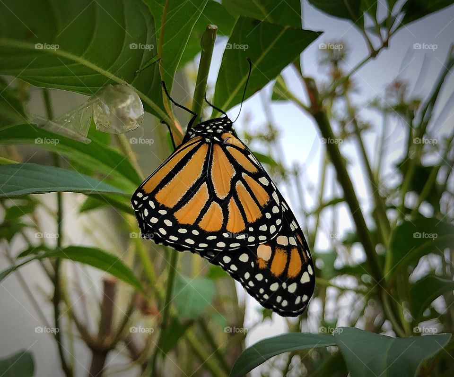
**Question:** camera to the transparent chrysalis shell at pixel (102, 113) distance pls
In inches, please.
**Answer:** Around 4.4 in

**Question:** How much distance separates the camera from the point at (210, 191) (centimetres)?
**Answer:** Around 12.3 cm

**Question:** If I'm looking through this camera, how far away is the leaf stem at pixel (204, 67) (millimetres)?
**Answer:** Around 107 mm

